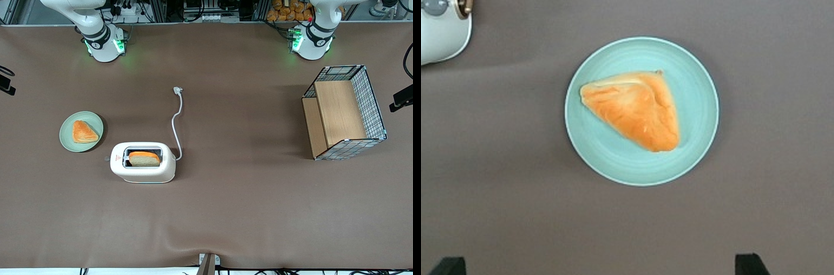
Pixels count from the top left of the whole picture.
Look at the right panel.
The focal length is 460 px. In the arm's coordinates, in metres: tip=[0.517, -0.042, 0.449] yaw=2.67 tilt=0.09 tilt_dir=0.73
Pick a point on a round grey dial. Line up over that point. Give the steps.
Round grey dial: pixel (430, 4)
Spot straight below the gripper: (638, 63)
Offset right in the picture: about -0.200 m
Offset up in the picture: about 0.083 m
Picture right, in the arm's axes = (cos(yaw), sin(yaw)) = (cos(2.67), sin(2.67)) = (-0.891, 0.454)
Picture up, in the arm's axes = (-sin(yaw), cos(yaw)) = (-0.454, -0.891)
Move = offset right * picture right + offset up * picture up = -0.200 * (-0.891, 0.454) + 0.083 * (-0.454, -0.891) = (0.141, -0.165) m
Target = tip + move = (0.517, -0.042) + (0.141, -0.165) = (0.658, -0.207) m
Length of the move = sqrt(0.141^2 + (-0.165)^2) = 0.217 m
Lined up before the move (within 0.02 m)? 0.217 >= 0.02, so no
